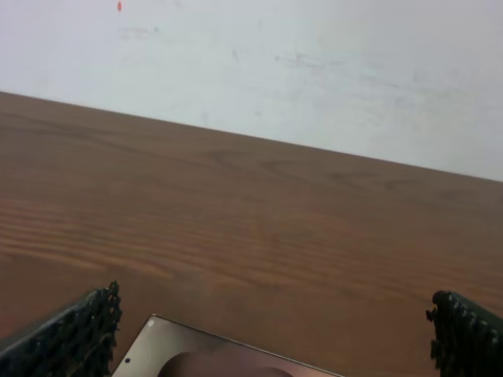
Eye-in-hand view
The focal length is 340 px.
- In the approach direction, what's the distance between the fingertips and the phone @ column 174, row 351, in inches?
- Looks like 3.7 inches.
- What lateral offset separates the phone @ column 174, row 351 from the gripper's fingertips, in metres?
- Roughly 0.077 metres to the left.
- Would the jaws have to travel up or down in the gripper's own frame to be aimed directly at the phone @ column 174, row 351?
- Go down.
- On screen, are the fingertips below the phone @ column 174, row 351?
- No.
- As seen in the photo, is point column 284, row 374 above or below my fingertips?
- Point column 284, row 374 appears below the fingertips in the photo.
